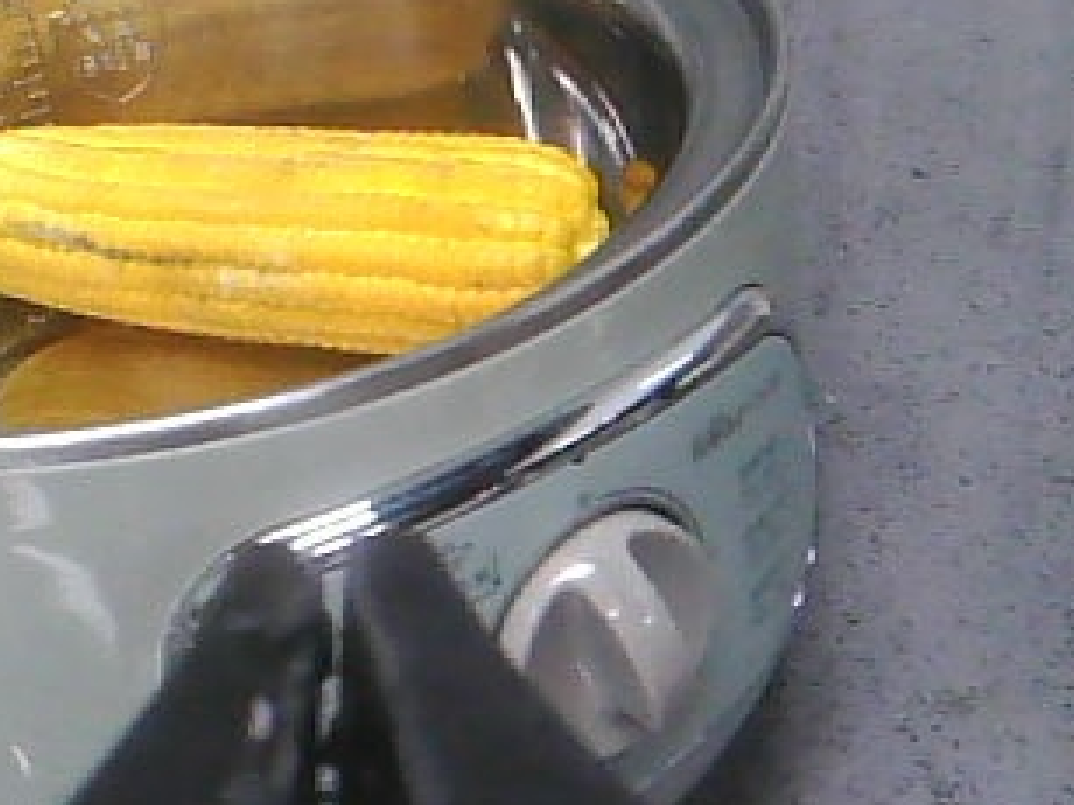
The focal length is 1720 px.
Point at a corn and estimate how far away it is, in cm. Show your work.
Location: (239, 232)
Edges: (262, 341), (271, 127)
Span in the image = sqrt((271 - 262)^2 + (341 - 127)^2) = 214 px
Actual span ≈ 5.0 cm
Depth = focal length * actual span / span in the image = 1720 * 5.0 / 214 = 40.2 cm
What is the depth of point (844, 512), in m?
0.40
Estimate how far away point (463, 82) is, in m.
0.41
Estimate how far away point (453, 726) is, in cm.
8.5
